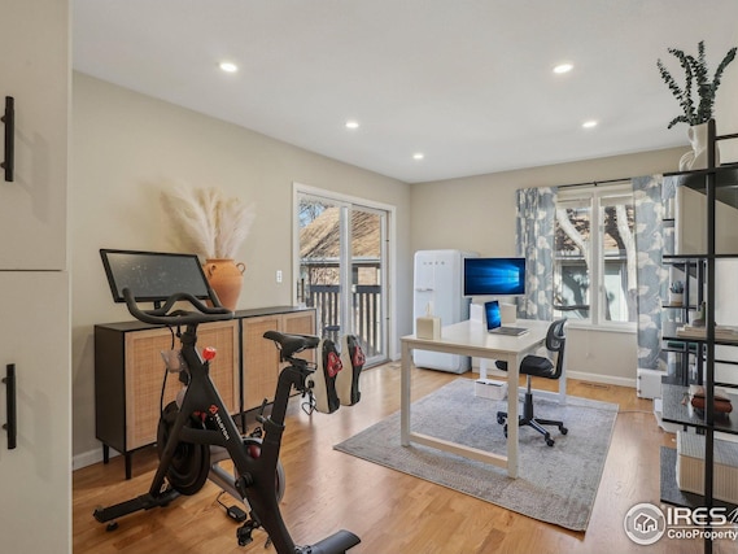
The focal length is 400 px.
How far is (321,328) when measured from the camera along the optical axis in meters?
4.82

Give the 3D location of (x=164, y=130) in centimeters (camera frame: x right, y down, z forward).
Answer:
(-156, -111, 304)

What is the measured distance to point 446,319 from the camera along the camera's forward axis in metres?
5.03

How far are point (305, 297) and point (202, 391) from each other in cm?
255

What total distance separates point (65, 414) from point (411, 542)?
1.55m

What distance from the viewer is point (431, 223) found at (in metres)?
5.81

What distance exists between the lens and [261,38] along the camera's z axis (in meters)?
2.22

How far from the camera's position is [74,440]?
102 inches

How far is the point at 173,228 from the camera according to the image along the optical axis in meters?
3.09

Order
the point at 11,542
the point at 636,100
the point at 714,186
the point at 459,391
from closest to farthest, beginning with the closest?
the point at 11,542 → the point at 714,186 → the point at 636,100 → the point at 459,391

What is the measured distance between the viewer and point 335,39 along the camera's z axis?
2.24 meters

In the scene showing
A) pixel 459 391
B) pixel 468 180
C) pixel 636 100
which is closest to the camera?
pixel 636 100

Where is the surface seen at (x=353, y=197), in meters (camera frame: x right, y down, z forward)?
(-0.19, -0.97, 4.88)

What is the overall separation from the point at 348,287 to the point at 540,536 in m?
3.37

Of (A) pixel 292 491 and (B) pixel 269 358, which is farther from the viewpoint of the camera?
(B) pixel 269 358

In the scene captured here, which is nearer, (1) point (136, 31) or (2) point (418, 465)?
(1) point (136, 31)

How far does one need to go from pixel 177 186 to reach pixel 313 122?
1247 mm

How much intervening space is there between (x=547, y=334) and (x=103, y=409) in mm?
3099

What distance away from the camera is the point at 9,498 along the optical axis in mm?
1100

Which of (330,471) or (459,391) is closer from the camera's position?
(330,471)

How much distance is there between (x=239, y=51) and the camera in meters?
2.34

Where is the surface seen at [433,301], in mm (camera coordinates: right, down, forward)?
(830, 315, 5130)

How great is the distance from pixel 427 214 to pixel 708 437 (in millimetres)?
4565
